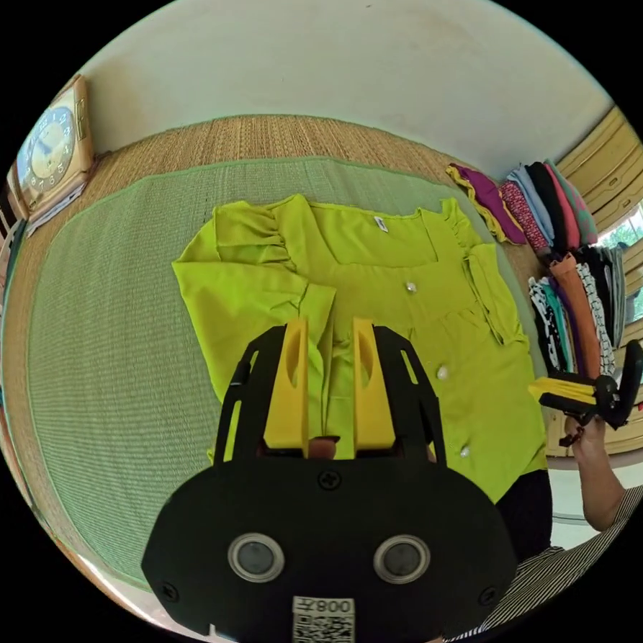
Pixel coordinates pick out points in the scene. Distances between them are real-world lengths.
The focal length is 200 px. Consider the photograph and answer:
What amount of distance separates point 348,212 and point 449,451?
462mm

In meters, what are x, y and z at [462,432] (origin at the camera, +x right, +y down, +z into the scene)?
(0.248, 0.194, 0.272)

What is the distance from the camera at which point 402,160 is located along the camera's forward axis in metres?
0.499

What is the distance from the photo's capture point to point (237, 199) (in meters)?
0.314

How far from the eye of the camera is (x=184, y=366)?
22.9cm

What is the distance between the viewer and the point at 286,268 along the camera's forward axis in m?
0.281

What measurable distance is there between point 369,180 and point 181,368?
52.8 cm

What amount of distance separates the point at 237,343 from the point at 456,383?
1.158ft

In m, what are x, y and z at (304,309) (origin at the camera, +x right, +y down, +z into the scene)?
(-0.023, -0.015, 0.263)

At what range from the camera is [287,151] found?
0.385 m

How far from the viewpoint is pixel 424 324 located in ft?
1.032

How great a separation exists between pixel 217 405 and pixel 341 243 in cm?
30.3

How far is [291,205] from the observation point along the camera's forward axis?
12.37 inches

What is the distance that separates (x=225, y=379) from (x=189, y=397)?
0.061 metres

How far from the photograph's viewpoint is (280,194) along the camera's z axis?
33.7cm

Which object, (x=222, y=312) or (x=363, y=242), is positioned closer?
(x=222, y=312)

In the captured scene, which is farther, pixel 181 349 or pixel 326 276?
pixel 326 276

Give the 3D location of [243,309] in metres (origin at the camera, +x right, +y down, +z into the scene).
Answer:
(-0.100, -0.015, 0.249)

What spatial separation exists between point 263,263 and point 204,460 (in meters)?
0.277

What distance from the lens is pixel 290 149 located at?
0.390 metres
